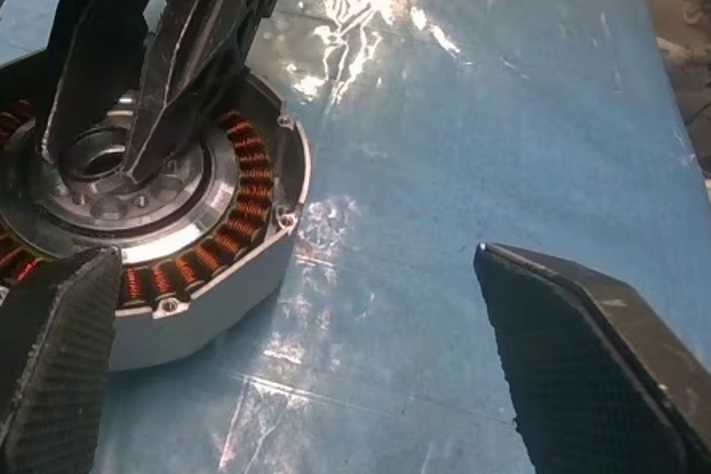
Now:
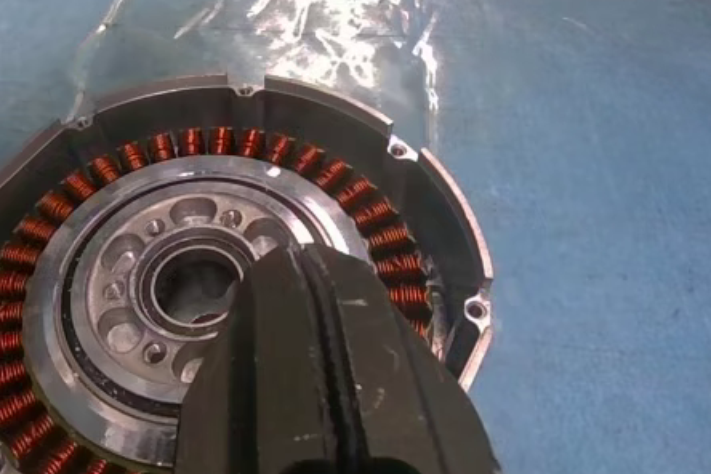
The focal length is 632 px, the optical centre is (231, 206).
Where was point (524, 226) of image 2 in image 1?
[376, 175]
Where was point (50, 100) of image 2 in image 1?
[43, 26]
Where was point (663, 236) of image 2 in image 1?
[477, 198]
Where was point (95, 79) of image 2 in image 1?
hidden
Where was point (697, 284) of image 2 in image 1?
[487, 233]
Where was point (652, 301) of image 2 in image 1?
[449, 239]
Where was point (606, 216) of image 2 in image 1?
[441, 178]
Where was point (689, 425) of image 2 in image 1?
[438, 318]
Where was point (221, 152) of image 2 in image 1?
hidden
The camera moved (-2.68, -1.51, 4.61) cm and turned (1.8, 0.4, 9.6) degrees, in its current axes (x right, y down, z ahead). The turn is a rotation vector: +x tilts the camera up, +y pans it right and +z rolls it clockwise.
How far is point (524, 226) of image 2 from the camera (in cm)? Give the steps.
Same point in image 1: (376, 175)
Lens distortion: small
Corrected for the turn = (376, 175) rotated by (-1.8, -0.4, -9.6) degrees = (366, 172)
Shift in x = 366 - 524 = -158 px
Pixels from centre = 366 - 231 = 135 px
Depth = (focal length × move right - pixels from centre × move ahead) / shift = (632 × (-2.68) - 135 × 4.61) / (-158) = (-1693.76 - 622.35) / (-158) = -2316.11 / (-158) = 14.7 cm
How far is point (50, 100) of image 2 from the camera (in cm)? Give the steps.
Same point in image 1: (43, 26)
Lens distortion: small
Corrected for the turn = (43, 26) rotated by (-1.8, -0.4, -9.6) degrees = (14, 81)
Shift in x = 14 - 50 = -36 px
Pixels from centre = 14 - 231 = -217 px
Depth = (focal length × move right - pixels from centre × move ahead) / shift = (632 × (-2.68) - (-217) × 4.61) / (-36) = (-1693.76 - (-1000.37)) / (-36) = -693.39 / (-36) = 19.3 cm
